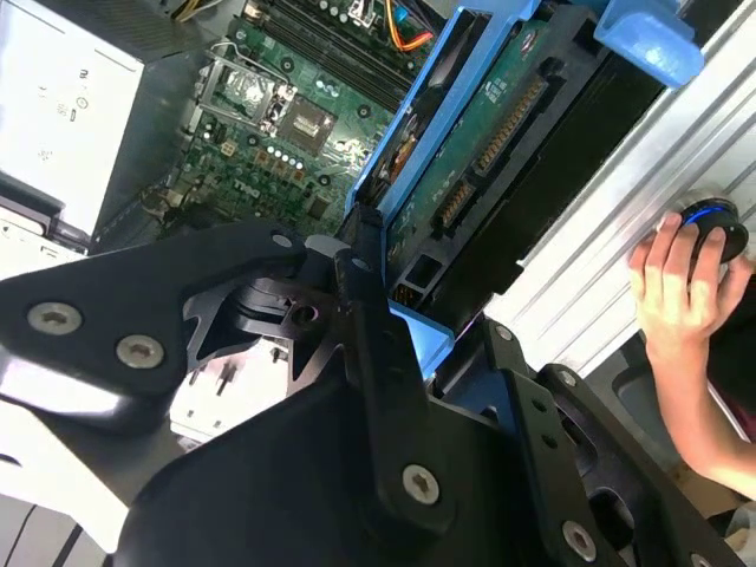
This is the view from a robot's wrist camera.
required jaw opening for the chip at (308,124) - 4.2 centimetres
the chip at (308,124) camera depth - 42.0 centimetres
